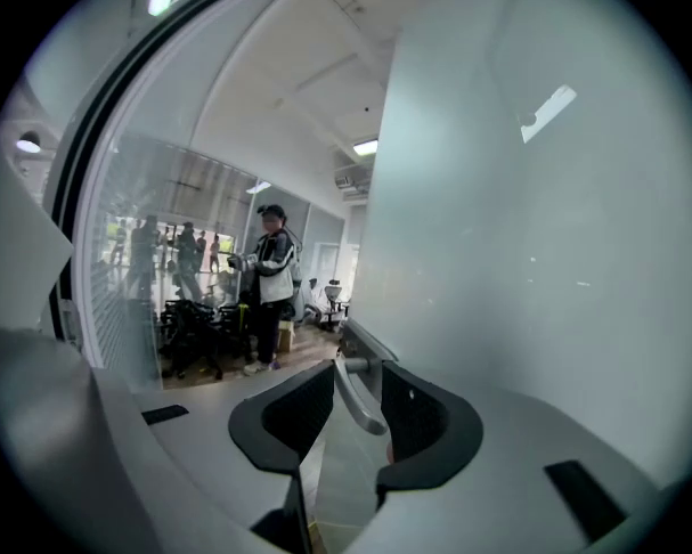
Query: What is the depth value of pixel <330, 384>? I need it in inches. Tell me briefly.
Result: 3.7 in, roughly.
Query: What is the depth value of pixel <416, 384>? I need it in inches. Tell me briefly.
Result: 2.8 in, roughly.
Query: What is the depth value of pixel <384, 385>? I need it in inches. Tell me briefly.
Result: 3.6 in, roughly.
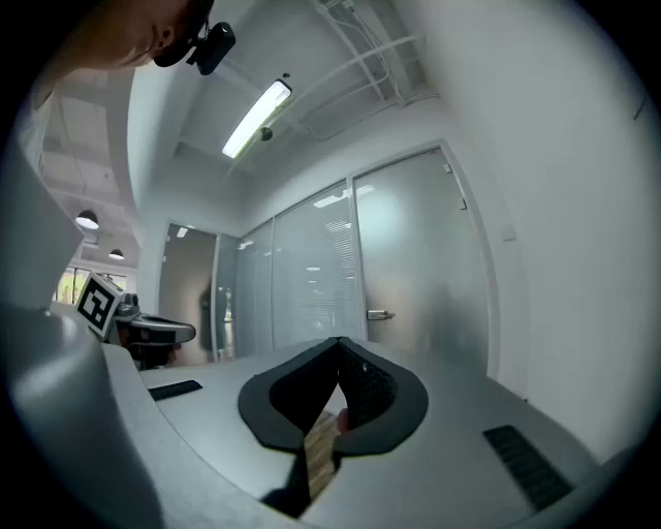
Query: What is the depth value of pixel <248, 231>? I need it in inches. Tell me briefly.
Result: 93.9 in, roughly.
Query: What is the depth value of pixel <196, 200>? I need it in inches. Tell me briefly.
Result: 77.0 in, roughly.
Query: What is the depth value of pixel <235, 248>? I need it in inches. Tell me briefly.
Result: 96.7 in, roughly.
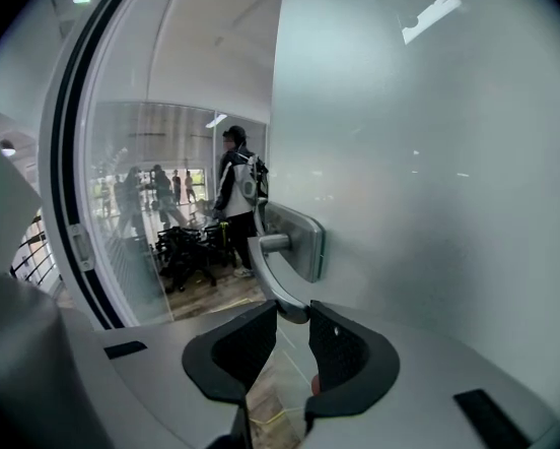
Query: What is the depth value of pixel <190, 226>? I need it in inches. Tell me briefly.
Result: 104.6 in, roughly.
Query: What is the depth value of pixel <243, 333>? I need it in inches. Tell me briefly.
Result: 2.9 in, roughly.
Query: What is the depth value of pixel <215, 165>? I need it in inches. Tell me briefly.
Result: 108.6 in, roughly.
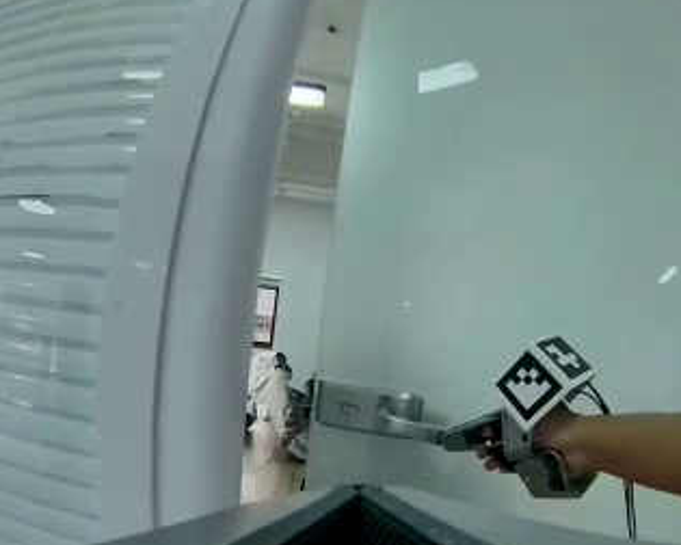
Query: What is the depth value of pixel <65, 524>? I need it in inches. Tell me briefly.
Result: 8.4 in, roughly.
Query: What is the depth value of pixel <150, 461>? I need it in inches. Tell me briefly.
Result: 9.4 in, roughly.
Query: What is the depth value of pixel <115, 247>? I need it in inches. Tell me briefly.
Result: 10.7 in, roughly.
